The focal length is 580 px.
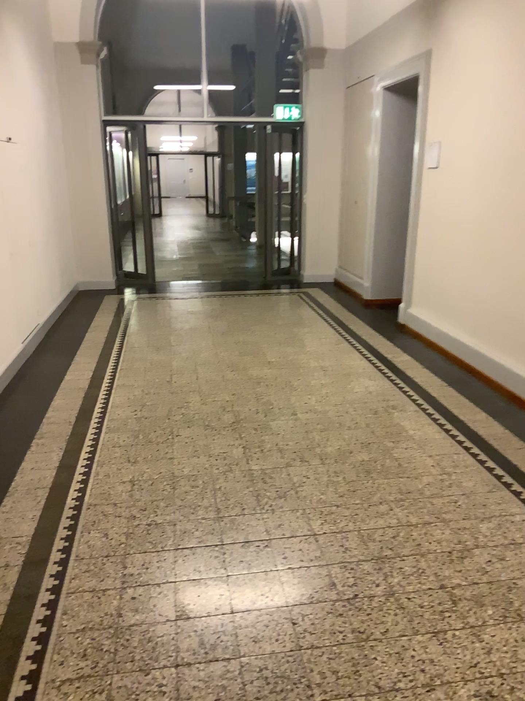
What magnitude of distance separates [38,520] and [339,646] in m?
1.44

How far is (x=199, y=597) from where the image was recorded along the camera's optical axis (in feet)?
6.98

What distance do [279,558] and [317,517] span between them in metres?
0.35

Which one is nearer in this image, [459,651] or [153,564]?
[459,651]

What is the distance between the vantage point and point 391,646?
1.91m

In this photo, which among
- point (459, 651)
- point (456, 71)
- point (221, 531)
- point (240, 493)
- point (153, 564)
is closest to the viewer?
point (459, 651)

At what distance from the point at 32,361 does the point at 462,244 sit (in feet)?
11.5

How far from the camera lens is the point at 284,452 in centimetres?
325

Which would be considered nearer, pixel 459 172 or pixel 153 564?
pixel 153 564

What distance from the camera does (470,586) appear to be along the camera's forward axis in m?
2.19

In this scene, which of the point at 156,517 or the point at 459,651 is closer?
the point at 459,651

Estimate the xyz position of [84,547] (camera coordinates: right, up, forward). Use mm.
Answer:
(-737, -853, 2418)

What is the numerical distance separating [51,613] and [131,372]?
254cm

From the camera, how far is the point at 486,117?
13.6ft

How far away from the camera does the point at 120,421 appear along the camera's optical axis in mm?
3629

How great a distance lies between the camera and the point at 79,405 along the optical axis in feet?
12.7

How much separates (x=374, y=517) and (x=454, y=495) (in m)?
0.45

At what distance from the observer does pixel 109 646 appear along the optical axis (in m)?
1.91

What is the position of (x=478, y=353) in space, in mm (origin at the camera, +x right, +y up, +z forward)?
(1637, -79, 4371)

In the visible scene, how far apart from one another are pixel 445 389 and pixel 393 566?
212 centimetres

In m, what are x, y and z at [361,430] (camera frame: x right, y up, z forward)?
(0.61, -0.53, 3.54)

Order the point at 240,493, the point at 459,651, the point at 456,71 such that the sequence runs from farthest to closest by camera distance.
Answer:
the point at 456,71 → the point at 240,493 → the point at 459,651

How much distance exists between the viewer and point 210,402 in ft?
12.9
